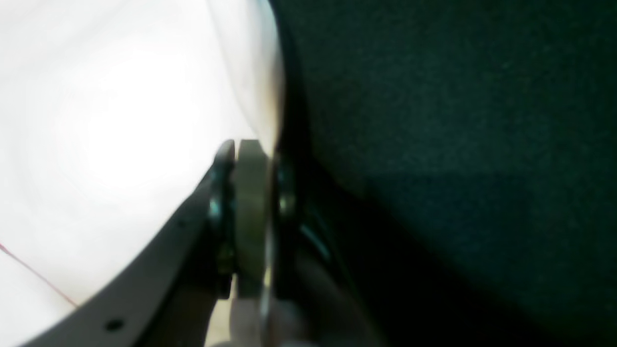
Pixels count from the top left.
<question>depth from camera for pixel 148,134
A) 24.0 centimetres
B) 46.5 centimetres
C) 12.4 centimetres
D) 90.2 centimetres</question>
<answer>C)</answer>
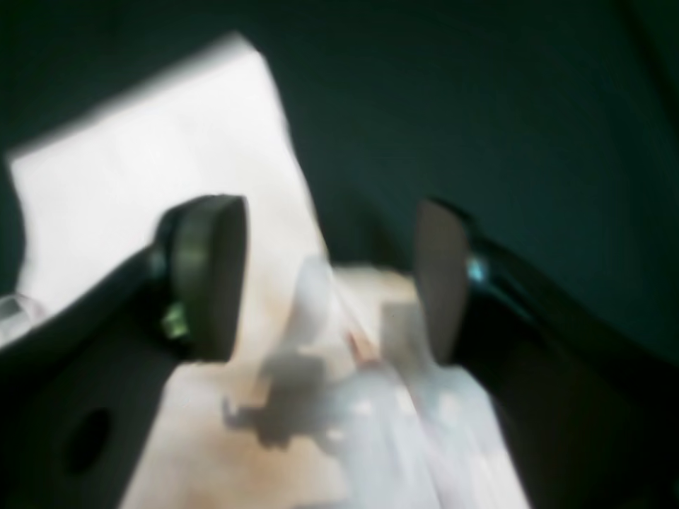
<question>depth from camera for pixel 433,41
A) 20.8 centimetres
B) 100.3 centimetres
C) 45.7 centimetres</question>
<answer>A)</answer>
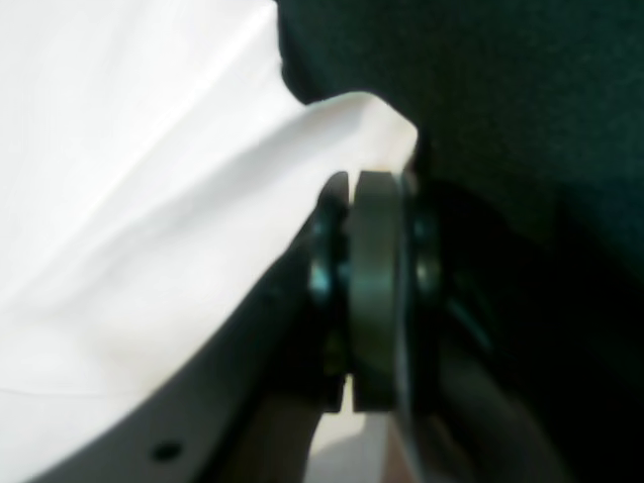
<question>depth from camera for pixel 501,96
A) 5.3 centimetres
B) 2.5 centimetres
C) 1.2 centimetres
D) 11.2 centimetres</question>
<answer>D)</answer>
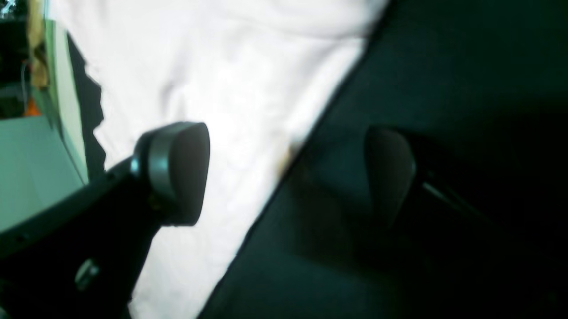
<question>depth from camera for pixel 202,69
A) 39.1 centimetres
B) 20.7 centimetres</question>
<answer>B)</answer>
